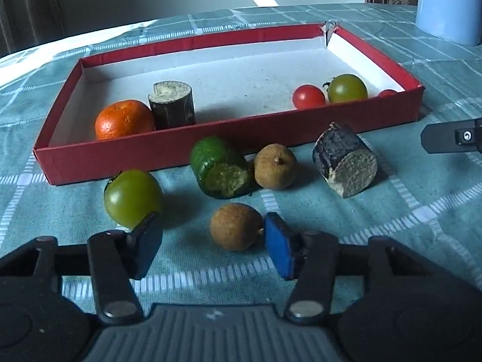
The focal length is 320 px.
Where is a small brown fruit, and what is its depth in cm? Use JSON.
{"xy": [235, 225], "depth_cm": 15.0}
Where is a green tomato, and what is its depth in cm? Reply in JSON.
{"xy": [134, 193], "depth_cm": 16.6}
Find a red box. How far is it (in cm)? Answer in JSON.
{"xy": [243, 76], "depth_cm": 33.0}
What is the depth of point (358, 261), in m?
0.085
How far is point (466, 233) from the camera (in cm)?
13.9
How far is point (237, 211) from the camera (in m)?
0.154
